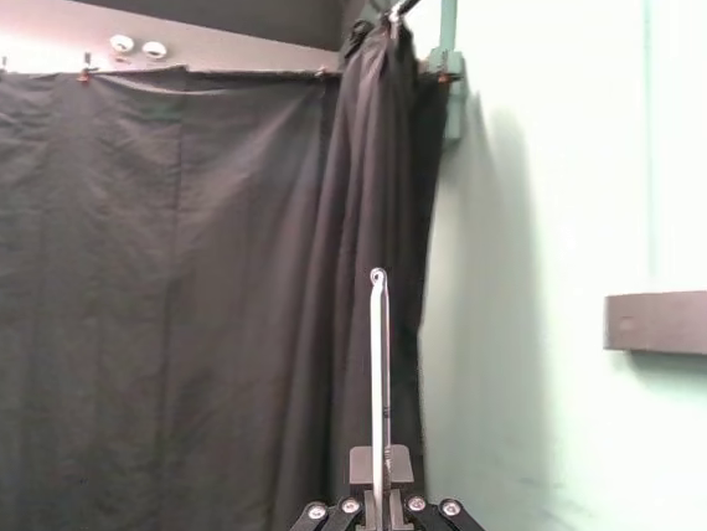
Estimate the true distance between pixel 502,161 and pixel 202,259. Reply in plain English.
The vector from pixel 502,161 to pixel 202,259 has a length of 0.78 m.
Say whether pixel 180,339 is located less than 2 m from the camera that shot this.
yes
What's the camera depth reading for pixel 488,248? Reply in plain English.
Pixel 488,248 lies at roughly 1.18 m from the camera.
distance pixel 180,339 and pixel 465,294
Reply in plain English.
The distance of pixel 180,339 from pixel 465,294 is about 0.74 m.
